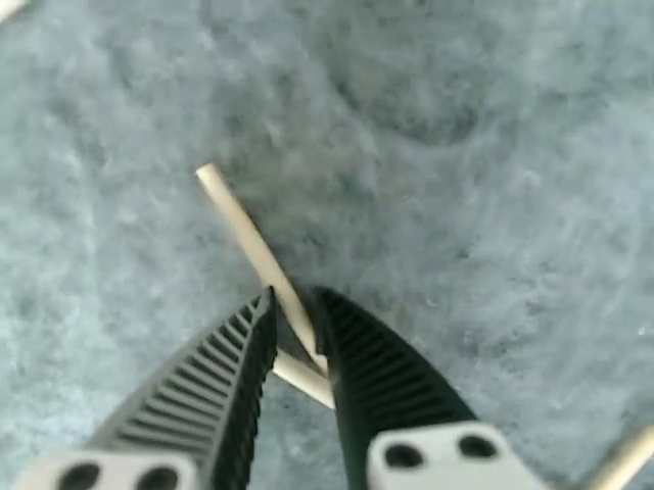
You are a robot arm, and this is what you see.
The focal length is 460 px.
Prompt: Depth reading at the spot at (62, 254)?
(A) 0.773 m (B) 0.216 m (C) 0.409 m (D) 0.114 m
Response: (D) 0.114 m

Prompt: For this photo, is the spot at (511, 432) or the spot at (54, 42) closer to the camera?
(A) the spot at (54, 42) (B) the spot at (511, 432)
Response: (A) the spot at (54, 42)

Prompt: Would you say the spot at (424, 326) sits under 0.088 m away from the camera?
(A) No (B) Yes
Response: (A) No

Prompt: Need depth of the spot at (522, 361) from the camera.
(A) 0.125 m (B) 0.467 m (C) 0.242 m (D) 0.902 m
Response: (A) 0.125 m

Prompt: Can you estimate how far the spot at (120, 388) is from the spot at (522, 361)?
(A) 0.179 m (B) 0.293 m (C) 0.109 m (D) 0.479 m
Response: (C) 0.109 m

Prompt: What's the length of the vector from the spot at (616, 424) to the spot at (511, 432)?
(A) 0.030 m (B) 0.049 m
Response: (A) 0.030 m

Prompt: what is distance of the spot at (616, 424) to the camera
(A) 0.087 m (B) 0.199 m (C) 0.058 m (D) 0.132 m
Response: (D) 0.132 m

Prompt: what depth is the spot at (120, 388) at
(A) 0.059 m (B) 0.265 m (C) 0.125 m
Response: (C) 0.125 m

